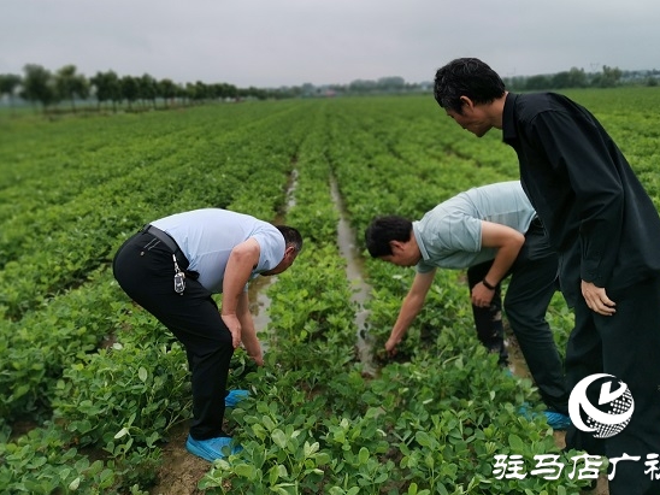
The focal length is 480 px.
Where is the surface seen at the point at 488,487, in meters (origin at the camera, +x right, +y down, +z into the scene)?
(0.74, 1.11, 2.20)

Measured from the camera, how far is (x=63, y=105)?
5.13 m

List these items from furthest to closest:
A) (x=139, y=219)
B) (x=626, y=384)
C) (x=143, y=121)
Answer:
(x=143, y=121)
(x=139, y=219)
(x=626, y=384)

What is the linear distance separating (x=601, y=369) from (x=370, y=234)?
1439mm

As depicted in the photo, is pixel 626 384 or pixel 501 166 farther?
pixel 501 166

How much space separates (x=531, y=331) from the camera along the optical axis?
3.00 meters

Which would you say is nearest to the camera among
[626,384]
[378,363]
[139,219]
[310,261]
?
[626,384]

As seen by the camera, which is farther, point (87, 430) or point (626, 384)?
point (87, 430)

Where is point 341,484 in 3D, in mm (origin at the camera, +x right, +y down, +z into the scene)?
(56, 1134, 2280)

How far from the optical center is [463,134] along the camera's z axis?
62.6ft

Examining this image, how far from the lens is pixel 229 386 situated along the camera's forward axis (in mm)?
3333

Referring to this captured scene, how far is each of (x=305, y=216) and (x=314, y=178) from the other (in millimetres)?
4279

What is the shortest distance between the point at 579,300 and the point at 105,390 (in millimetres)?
2730

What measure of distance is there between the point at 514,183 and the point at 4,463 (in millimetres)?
3666

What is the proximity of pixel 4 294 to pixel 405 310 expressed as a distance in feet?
13.9

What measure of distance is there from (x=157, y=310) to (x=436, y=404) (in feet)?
5.69

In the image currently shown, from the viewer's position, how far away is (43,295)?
17.7 feet

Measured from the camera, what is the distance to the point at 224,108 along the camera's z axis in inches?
2186

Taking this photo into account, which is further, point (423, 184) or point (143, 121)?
point (143, 121)

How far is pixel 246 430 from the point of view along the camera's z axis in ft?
8.60

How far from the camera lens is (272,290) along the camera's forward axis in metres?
4.67

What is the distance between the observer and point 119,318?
12.9ft

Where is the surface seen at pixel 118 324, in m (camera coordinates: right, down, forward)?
(-1.78, 0.65, 4.08)
